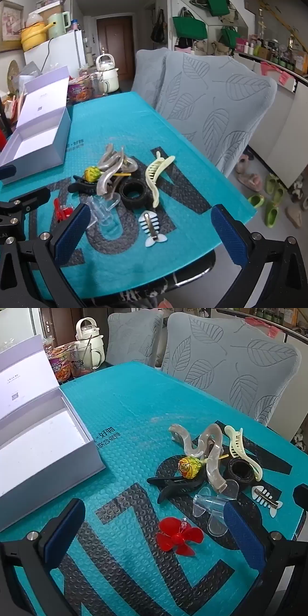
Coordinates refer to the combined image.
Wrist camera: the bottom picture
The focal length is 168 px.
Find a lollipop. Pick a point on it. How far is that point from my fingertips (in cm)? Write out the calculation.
Where the fingertips would meet: pixel (151, 495), depth ~ 13.1 cm
Lollipop: pixel (190, 467), depth ~ 19.2 cm
Forward = object depth - fingertip depth = 19.2 - 13.1 = 6.1 cm
Right of the fingertips ~ 4.5 cm
Down from the fingertips ~ -1.6 cm
Distance = sqrt(forward**2 + right**2 + down**2) = sqrt(6.1**2 + 4.5**2 + (-1.6)**2) = 7.7 cm
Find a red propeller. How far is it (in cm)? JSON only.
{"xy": [178, 536], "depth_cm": 15.2}
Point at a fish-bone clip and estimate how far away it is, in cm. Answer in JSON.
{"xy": [267, 501], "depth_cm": 18.8}
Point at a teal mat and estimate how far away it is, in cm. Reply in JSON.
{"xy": [131, 419], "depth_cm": 31.2}
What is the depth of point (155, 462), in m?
0.247
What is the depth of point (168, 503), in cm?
20.4
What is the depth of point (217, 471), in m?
0.193
